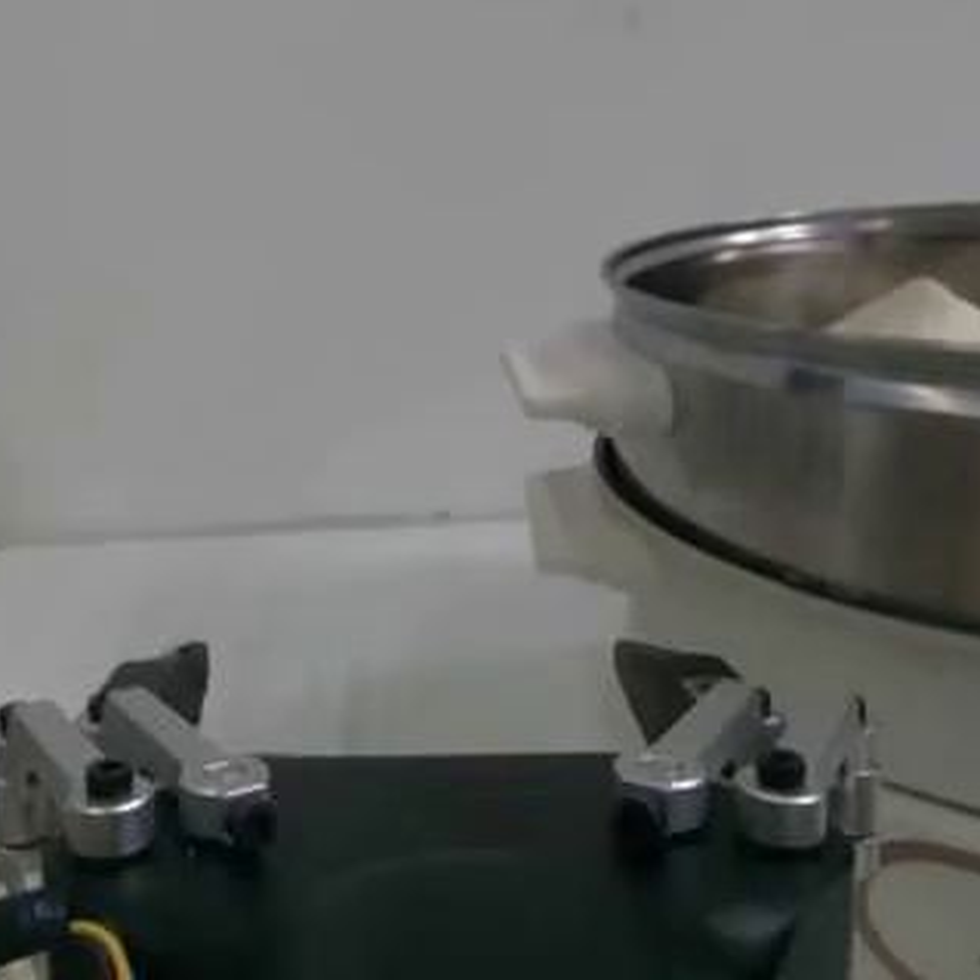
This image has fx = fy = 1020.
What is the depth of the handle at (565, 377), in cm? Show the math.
Real size ≈ 5.0 cm
Edge pixels: (510, 377), (664, 377)
Size in the image = 664 − 510 = 154 px
Depth = focal length × real size ÷ size in the image = 1020 × 5.0 ÷ 154 = 33.1 cm
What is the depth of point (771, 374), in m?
0.28
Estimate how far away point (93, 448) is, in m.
0.72
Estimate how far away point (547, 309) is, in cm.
67.4
